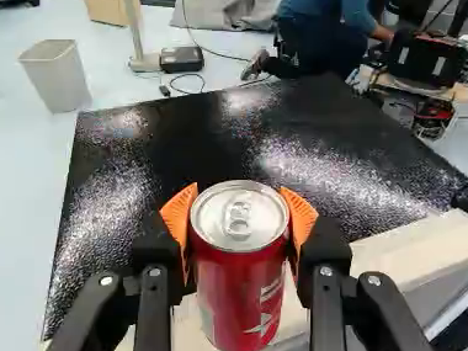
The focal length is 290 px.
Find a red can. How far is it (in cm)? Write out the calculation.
Position in the image: (238, 217)
Edges: (196, 267), (282, 267)
Size in the image = 282 - 196 = 86 px
Actual size ~ 4.8 cm
Depth = focal length * actual size / size in the image = 290 * 4.8 / 86 = 16.2 cm
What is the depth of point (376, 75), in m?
1.546
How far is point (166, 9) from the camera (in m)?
3.756
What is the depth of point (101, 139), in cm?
43.9
